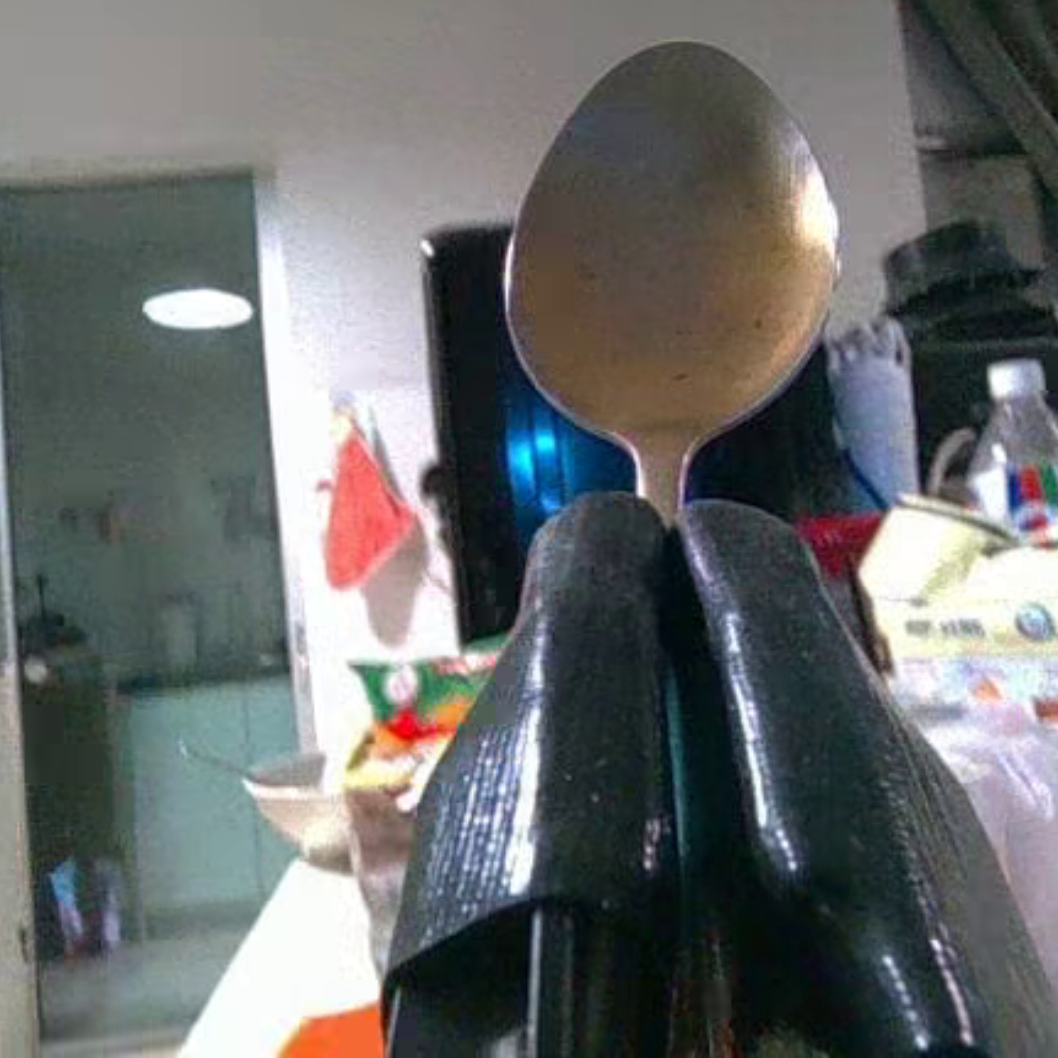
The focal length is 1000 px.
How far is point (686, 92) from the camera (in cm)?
13.8
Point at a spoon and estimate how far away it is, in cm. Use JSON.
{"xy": [671, 276], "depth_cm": 13.3}
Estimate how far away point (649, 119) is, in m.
0.139
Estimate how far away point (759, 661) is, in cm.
6.9
